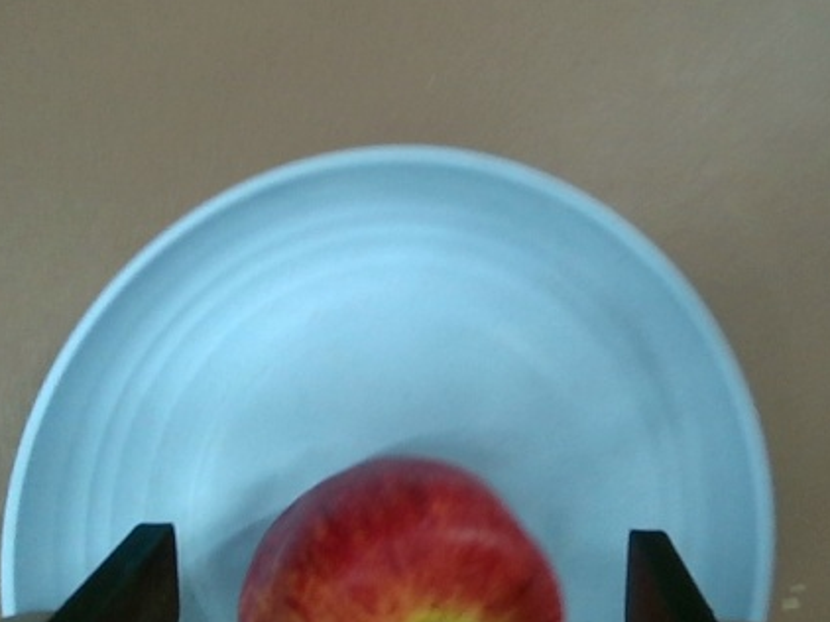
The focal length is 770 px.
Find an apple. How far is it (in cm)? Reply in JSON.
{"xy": [400, 617], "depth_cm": 15.0}
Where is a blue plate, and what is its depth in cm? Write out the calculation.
Pixel: (435, 302)
Endpoints: (20, 448), (762, 448)
Apparent size = 762 - 20 = 742 px
Real size: about 19.6 cm
Depth = focal length * real size / apparent size = 770 * 19.6 / 742 = 20.3 cm
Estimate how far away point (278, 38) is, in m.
0.235
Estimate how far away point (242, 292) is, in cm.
21.0
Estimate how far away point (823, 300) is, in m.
0.261
